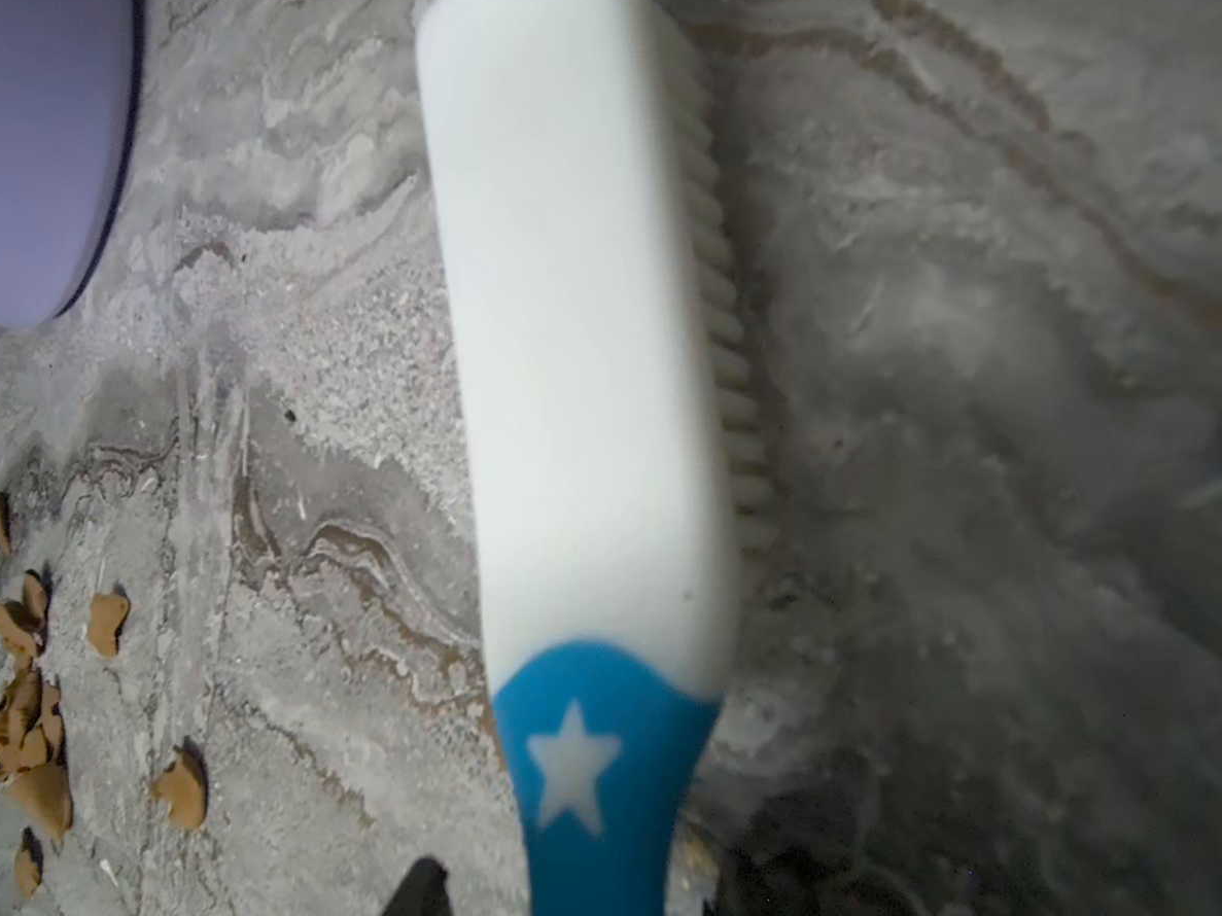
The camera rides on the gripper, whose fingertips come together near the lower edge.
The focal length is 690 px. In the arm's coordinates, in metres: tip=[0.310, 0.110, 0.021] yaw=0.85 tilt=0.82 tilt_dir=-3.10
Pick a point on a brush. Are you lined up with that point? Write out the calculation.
Brush: pixel (578, 331)
Going straight down, the gripper lands at: (646, 863)
Offset right in the picture: about 0.012 m (as if seen from straight overhead; perspective puts the point's pixel left of the landing spot)
Offset up in the picture: about 0.068 m
Picture right, in the arm's axes = (cos(yaw), sin(yaw)) = (cos(0.85), sin(0.85)) = (0.660, 0.751)
Picture up, in the arm's axes = (-sin(yaw), cos(yaw)) = (-0.751, 0.660)
Move = offset right * picture right + offset up * picture up = 0.012 * (0.660, 0.751) + 0.068 * (-0.751, 0.660) = (-0.043, 0.054) m
New position = tip + move = (0.310, 0.110) + (-0.043, 0.054) = (0.267, 0.164) m
Length of the move = sqrt((-0.043)^2 + 0.054^2) = 0.069 m
Lined up (within 0.02 m)? 0.069 >= 0.02, so no
